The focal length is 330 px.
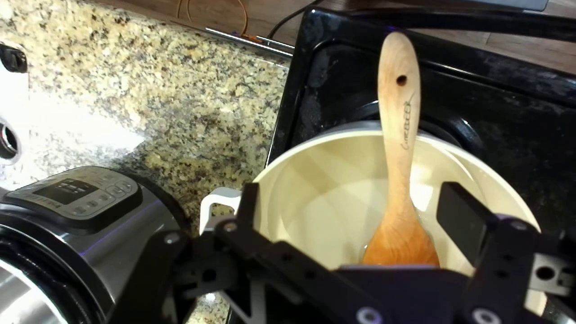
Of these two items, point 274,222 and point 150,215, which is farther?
point 150,215

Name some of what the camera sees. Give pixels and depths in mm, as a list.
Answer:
- steel cooker (128, 238): 385 mm
- granite counter (202, 99): 438 mm
- wooden spatula (401, 134): 204 mm

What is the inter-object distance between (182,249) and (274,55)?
350mm

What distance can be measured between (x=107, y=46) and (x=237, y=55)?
185mm

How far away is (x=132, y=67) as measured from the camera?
0.446m

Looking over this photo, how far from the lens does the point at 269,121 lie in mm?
427

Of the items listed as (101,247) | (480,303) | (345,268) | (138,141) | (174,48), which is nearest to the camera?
(480,303)

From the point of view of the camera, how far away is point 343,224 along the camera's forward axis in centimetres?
37.5

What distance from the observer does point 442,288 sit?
0.288 feet

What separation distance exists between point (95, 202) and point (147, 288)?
33.8 centimetres

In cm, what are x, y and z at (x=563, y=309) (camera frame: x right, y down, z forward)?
(9.1, 4.9, 11.0)

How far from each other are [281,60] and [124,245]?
28.4cm

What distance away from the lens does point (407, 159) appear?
0.214 metres

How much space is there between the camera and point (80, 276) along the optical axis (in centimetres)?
31.8

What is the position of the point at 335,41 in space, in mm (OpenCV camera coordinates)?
(45, -120, 325)

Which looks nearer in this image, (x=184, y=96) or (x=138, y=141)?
(x=184, y=96)

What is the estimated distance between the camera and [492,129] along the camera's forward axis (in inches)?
12.72

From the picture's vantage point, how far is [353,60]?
33.1 centimetres
